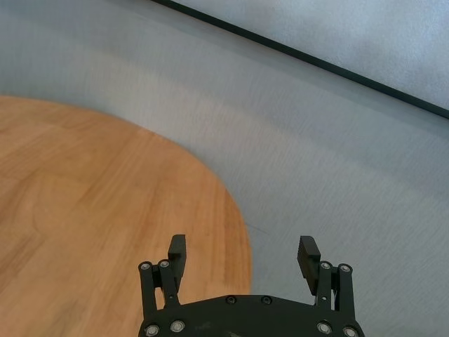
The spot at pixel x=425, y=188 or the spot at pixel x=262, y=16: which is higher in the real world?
the spot at pixel x=262, y=16
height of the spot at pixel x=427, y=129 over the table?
212 millimeters
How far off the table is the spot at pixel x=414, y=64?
291 millimeters
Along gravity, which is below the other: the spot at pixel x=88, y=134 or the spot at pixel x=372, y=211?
the spot at pixel x=88, y=134
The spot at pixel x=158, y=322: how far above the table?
151 millimeters
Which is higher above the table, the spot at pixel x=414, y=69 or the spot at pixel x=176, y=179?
the spot at pixel x=414, y=69
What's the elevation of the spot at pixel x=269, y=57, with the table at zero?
223 millimeters
